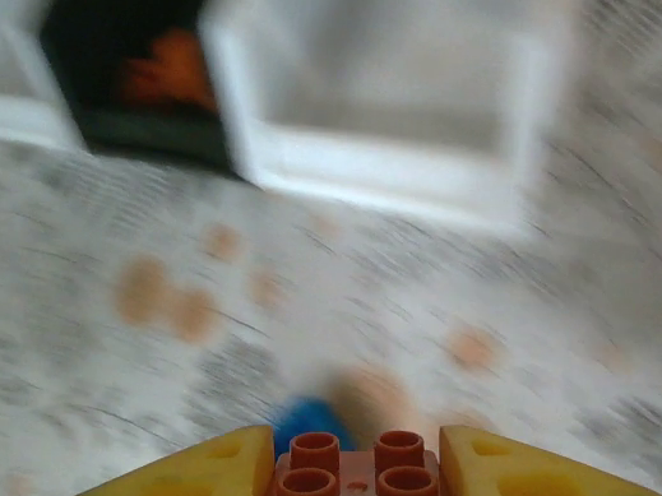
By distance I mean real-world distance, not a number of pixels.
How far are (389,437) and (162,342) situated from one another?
0.642 feet

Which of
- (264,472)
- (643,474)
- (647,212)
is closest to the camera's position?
(264,472)

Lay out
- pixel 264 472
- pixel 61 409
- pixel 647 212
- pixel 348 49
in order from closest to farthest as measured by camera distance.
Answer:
pixel 264 472
pixel 647 212
pixel 348 49
pixel 61 409

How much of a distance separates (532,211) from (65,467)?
0.270m

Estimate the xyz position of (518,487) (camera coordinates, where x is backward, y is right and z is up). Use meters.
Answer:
(-0.068, 0.026, -0.034)

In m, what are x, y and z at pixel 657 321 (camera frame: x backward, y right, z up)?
(-0.168, 0.114, -0.026)

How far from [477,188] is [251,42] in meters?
0.102

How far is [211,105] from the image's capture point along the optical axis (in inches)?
9.57

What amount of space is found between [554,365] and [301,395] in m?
0.106

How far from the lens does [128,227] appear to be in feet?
0.967

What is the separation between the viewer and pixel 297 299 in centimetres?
23.3

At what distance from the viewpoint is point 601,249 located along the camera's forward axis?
18.2cm

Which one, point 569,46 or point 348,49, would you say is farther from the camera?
point 348,49

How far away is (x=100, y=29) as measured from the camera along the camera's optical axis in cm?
26.7

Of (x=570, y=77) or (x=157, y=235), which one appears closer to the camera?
(x=570, y=77)

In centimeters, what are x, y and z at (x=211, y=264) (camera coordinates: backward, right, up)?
(-26.1, -6.2, -0.9)

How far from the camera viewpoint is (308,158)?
0.656ft

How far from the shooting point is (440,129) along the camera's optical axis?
222 millimetres

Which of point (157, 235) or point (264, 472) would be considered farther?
point (157, 235)

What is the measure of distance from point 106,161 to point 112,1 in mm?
94

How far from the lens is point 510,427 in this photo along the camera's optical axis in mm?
179

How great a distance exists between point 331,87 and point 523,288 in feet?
0.431

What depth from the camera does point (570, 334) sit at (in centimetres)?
17.9
